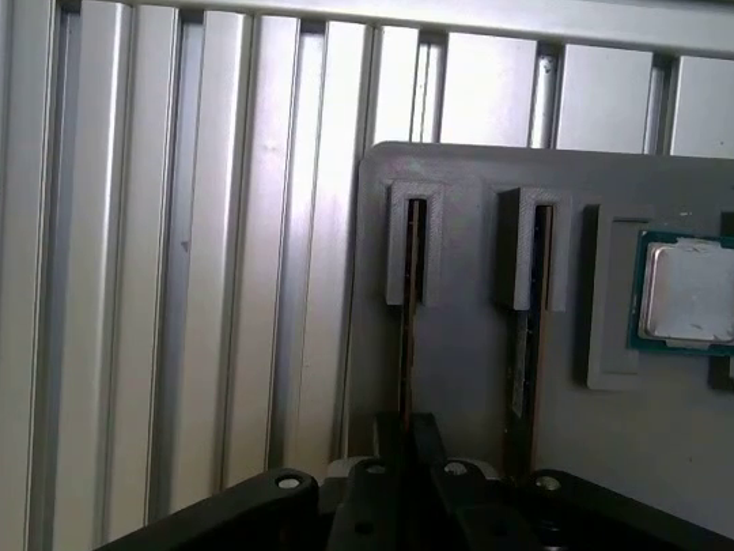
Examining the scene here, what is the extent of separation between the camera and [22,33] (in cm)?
16.9

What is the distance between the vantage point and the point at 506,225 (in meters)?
0.161

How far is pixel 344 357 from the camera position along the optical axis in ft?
0.587

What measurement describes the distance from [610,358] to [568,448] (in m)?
0.034

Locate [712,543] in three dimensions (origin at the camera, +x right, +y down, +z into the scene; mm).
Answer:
(58, 45, 90)

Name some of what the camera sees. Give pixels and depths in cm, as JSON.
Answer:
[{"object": "ram", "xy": [407, 340], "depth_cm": 16.7}]

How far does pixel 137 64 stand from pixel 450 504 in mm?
159

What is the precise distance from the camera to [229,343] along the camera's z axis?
0.179 metres

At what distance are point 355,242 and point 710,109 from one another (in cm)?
12.7

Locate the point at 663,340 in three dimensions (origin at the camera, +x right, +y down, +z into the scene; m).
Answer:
(0.092, 0.020, 0.165)

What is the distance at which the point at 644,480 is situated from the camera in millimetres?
179

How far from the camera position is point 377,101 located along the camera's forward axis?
0.174 metres

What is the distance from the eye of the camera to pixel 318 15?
6.78 inches

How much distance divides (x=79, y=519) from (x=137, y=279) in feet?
0.275

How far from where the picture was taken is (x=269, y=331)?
17.8 centimetres
